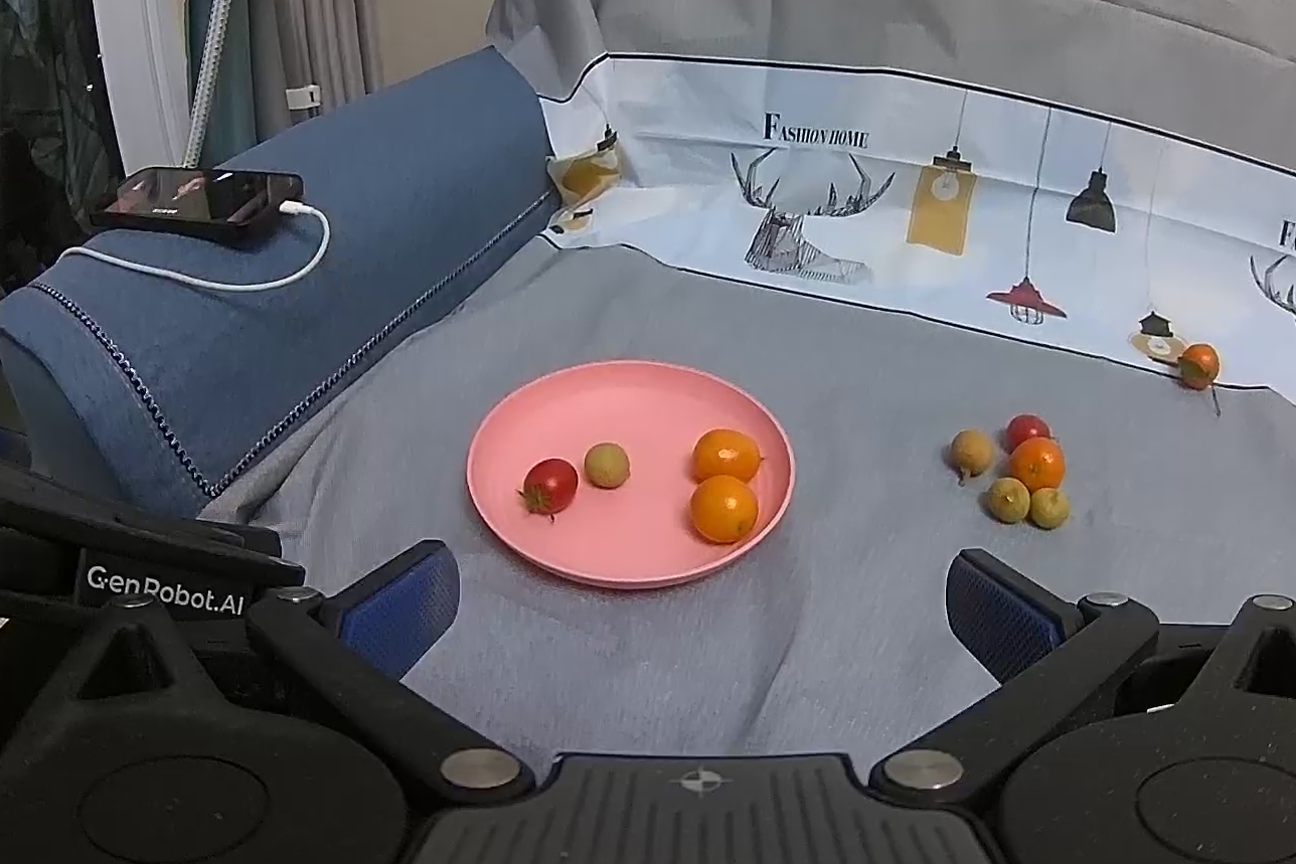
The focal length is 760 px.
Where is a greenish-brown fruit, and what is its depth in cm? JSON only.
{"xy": [608, 464], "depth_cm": 44.5}
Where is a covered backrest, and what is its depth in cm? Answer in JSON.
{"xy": [1013, 33], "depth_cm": 65.5}
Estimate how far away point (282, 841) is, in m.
0.043
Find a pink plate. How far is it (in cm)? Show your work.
Pixel: (610, 545)
Endpoints: (466, 475), (796, 475)
Span in pixels = 796 - 466 = 330 px
Physical span ≈ 19.6 cm
Distance = focal length * physical span / span in pixels = 760 * 19.6 / 330 = 45.1 cm
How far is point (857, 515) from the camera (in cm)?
44.7
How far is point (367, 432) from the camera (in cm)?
46.5
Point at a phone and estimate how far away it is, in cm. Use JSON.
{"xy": [199, 202], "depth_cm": 40.3}
